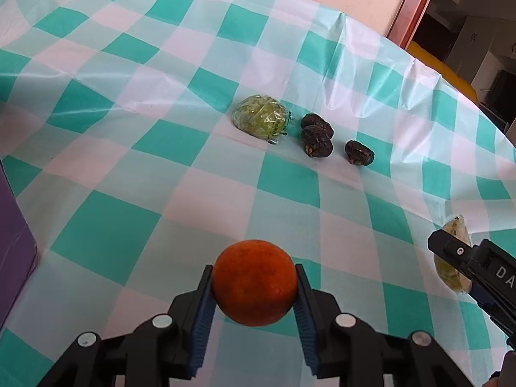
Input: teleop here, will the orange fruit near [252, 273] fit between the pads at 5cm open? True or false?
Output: True.
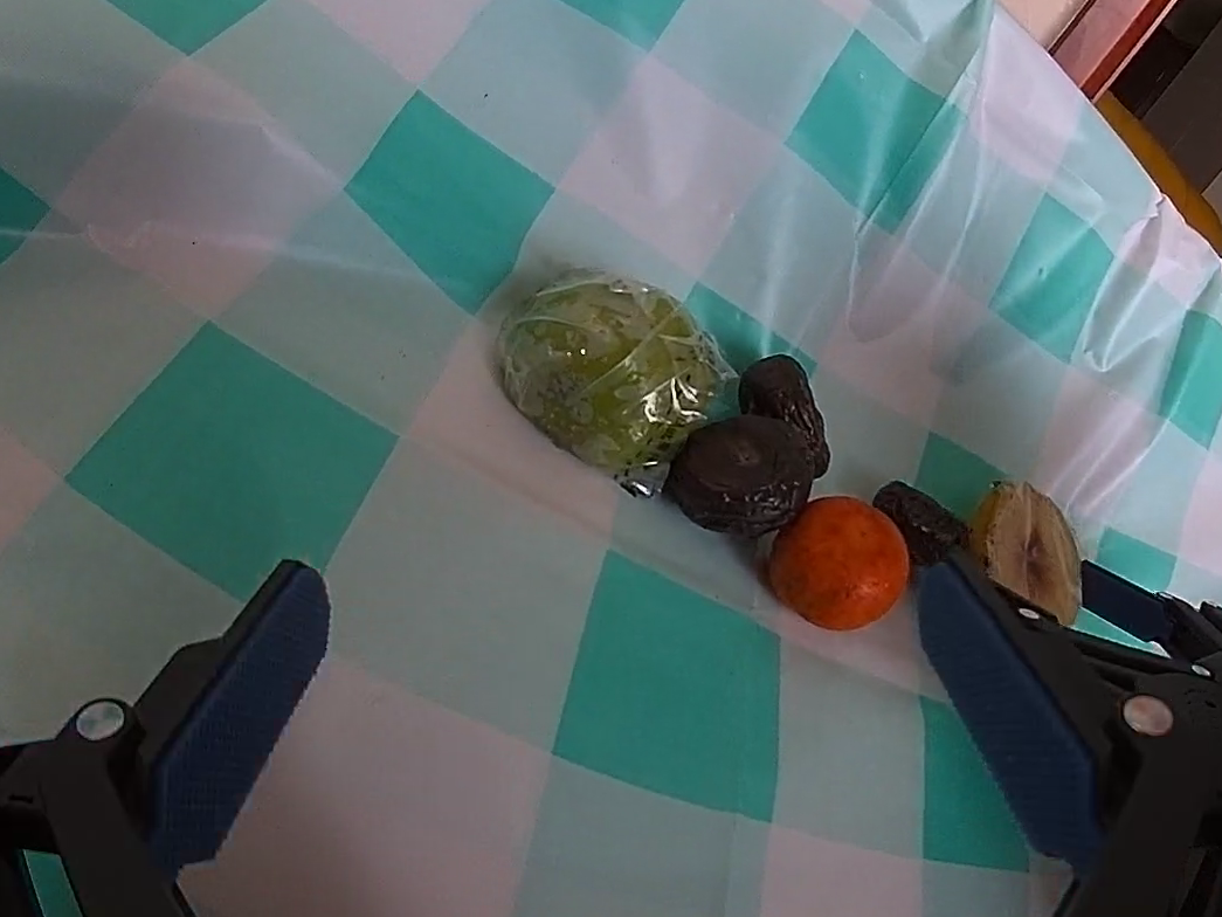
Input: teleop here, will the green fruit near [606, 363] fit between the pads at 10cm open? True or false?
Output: True.
